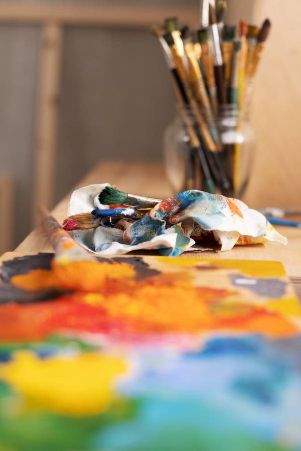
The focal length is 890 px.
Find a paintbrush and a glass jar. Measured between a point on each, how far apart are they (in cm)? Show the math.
Paintbrush: at (205, 110), depth ≈ 110.3 cm
Glass jar: at (209, 152), depth ≈ 109.6 cm
Gap in the image plane ≈ 5.2 cm
Depth gap = 110.3 − 109.6 = 0.7 cm
Total distance = √(gap in the image plane² + depth gap²) = √(5.2² + 0.7²) = 5.2 cm
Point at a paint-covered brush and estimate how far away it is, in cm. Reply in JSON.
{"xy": [217, 57], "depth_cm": 107.7}
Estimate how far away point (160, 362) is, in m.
0.655
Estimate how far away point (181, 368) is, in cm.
65.0
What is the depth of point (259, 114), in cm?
117.3
